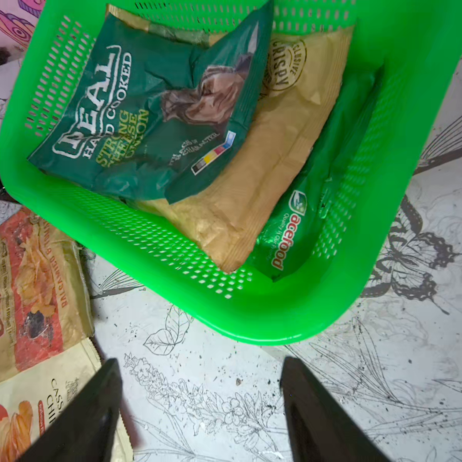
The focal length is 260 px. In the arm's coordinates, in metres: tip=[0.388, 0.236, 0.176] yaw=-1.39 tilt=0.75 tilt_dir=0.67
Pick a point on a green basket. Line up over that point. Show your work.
Green basket: pixel (259, 328)
Going straight down, the gripper lands at: (249, 337)
Error right in the image ≈ 0.006 m
Error up in the image ≈ 0.005 m
Image right, in the arm's axes = (cos(yaw), sin(yaw)) = (cos(-1.39), sin(-1.39)) = (0.180, -0.984)
Image up, in the arm's axes = (-sin(yaw), cos(yaw)) = (0.984, 0.180)
Move = error right × image right + error up × image up = 0.006 × (0.180, -0.984) + 0.005 × (0.984, 0.180) = (0.006, -0.005) m
New position = tip + move = (0.388, 0.236) + (0.006, -0.005) = (0.394, 0.231) m
Distance to move = √(0.006² + (-0.005)²) = 0.008 m
Lined up to begin with (within 0.02 m)? 0.008 < 0.02, so yes
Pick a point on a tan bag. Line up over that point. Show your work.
Tan bag: pixel (259, 180)
Going straight down, the gripper lands at: (249, 337)
Error right in the image ≈ 0.002 m
Error up in the image ≈ 0.103 m
Image right, in the arm's axes = (cos(yaw), sin(yaw)) = (cos(-1.39), sin(-1.39)) = (0.180, -0.984)
Image up, in the arm's axes = (-sin(yaw), cos(yaw)) = (0.984, 0.180)
Move = error right × image right + error up × image up = 0.002 × (0.180, -0.984) + 0.103 × (0.984, 0.180) = (0.102, 0.017) m
New position = tip + move = (0.388, 0.236) + (0.102, 0.017) = (0.490, 0.253) m
Distance to move = √(0.102² + 0.017²) = 0.103 m
Lined up to begin with (within 0.02 m)? 0.103 ≥ 0.02, so no
